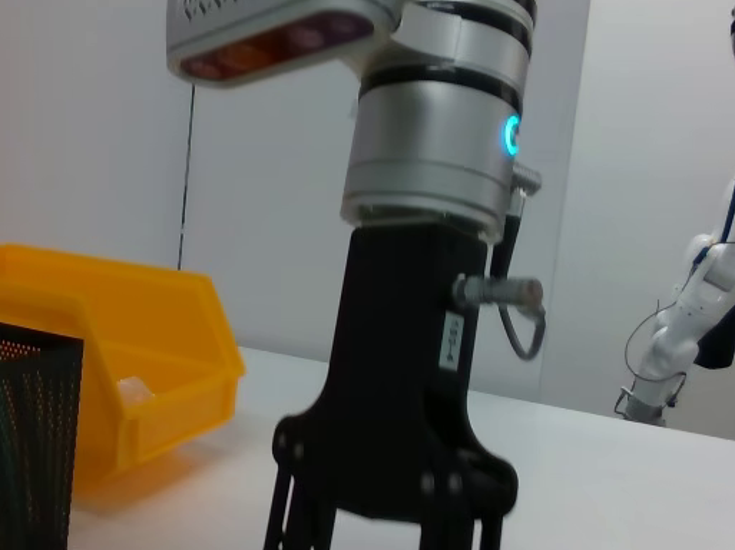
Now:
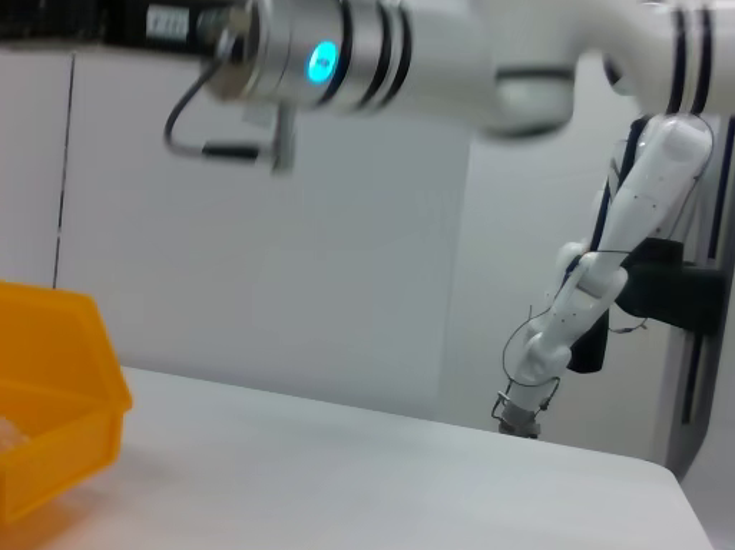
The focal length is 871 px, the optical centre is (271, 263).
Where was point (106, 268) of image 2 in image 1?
[225, 256]
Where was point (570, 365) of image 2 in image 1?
[697, 361]
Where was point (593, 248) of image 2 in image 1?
[723, 239]
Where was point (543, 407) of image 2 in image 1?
[670, 404]
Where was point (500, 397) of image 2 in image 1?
[624, 392]
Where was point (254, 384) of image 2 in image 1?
hidden
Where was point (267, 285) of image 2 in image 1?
hidden
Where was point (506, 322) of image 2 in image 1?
[632, 317]
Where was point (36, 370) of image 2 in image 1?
[162, 340]
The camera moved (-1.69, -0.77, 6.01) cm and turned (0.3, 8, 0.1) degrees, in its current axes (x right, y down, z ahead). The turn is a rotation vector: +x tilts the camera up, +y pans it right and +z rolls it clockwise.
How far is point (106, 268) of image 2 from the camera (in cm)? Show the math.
Match in image 1: (225, 256)
Lens distortion: small
With the camera's turn undone = (225, 256) rotated by (-0.3, -8, -0.1) degrees = (101, 261)
Parallax in y = 261 - 268 = -7 px, too small to triangulate
Depth ≈ 88.7 cm
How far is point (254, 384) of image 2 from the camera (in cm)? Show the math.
Match in image 1: hidden, so can't triangulate
Depth ≈ 86.3 cm
